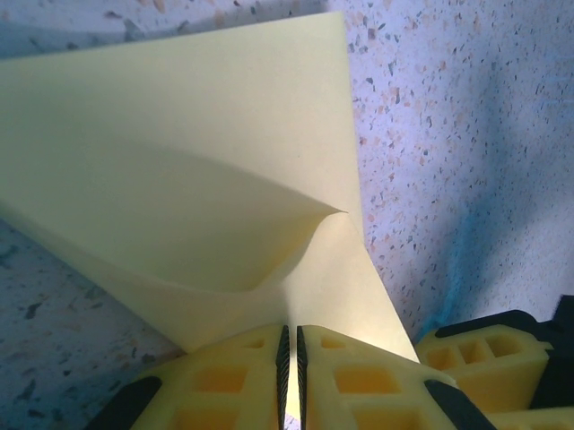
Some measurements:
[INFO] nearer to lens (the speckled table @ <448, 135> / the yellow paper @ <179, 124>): yellow paper
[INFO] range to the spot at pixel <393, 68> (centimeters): 10.1
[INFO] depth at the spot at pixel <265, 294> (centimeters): 8.5
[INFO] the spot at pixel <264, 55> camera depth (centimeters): 7.2
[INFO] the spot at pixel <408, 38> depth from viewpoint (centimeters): 10.3
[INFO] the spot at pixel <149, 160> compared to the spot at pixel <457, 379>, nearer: spot at pixel <149, 160>
